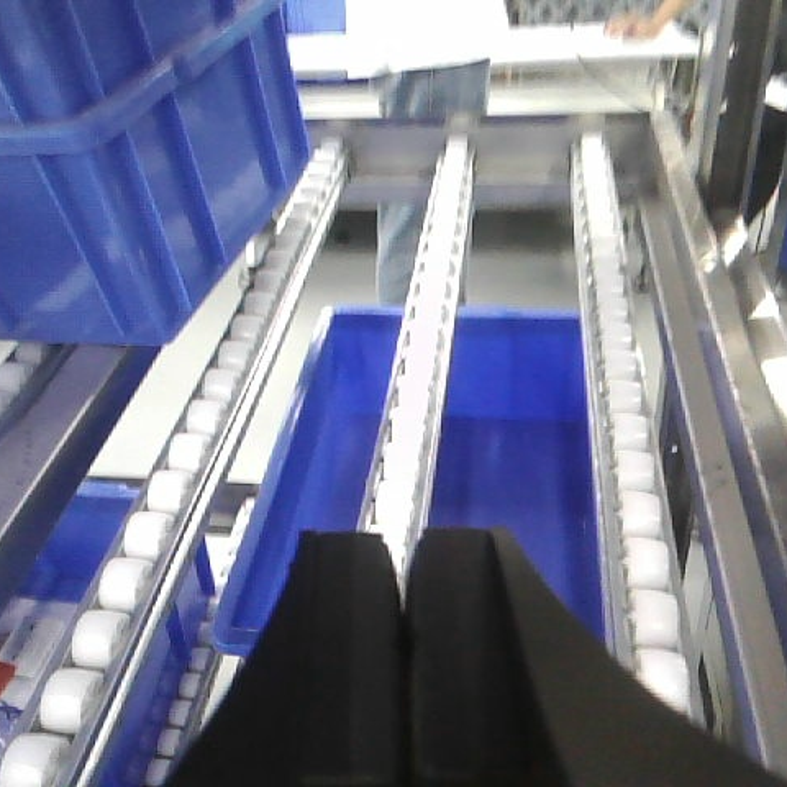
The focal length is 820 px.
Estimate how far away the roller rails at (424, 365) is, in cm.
63.0
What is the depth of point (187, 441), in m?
0.557
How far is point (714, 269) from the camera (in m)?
0.688
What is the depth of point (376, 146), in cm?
96.6
